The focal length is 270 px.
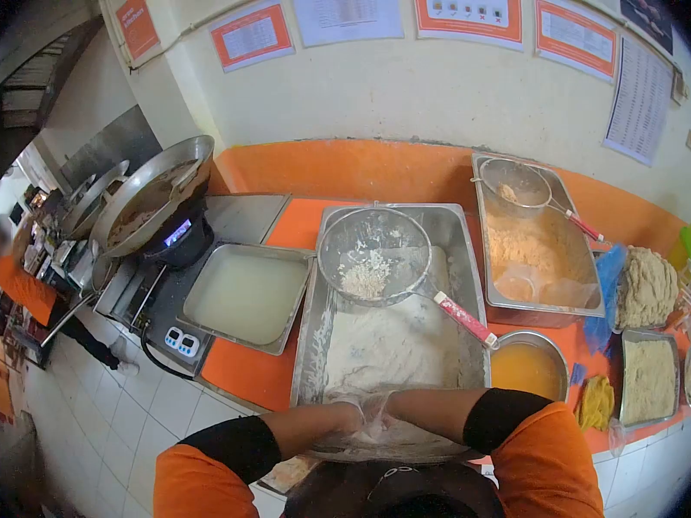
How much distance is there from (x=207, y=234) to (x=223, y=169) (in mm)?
429

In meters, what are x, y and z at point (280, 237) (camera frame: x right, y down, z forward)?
(-0.203, -0.068, 0.815)

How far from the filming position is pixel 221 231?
89.7cm

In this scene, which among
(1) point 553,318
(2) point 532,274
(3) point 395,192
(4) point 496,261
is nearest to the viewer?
(1) point 553,318

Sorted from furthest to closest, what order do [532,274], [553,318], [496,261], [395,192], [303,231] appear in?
[395,192], [303,231], [496,261], [532,274], [553,318]

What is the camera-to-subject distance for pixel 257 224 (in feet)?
2.936

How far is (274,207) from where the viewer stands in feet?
3.098

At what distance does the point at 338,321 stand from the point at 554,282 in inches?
23.42

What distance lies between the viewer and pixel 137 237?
49.8 cm

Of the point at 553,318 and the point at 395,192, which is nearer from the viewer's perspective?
the point at 553,318

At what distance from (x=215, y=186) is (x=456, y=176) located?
3.343 feet

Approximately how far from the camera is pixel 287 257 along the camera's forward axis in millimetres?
628

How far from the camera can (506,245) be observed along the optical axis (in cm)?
64.5

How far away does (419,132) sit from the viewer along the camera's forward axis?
77.4 cm

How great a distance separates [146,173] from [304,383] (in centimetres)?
96.7

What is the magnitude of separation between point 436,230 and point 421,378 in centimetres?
36.1

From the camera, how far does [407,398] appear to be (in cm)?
37.0

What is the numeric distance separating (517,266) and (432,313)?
23.9 centimetres

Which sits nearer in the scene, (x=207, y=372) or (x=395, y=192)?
(x=207, y=372)

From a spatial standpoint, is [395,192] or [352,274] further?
[395,192]

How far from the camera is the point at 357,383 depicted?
0.487 m

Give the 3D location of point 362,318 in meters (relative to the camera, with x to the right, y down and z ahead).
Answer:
(0.039, 0.138, 0.602)

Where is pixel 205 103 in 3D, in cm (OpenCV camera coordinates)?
(-55.7, -62.7, 81.7)
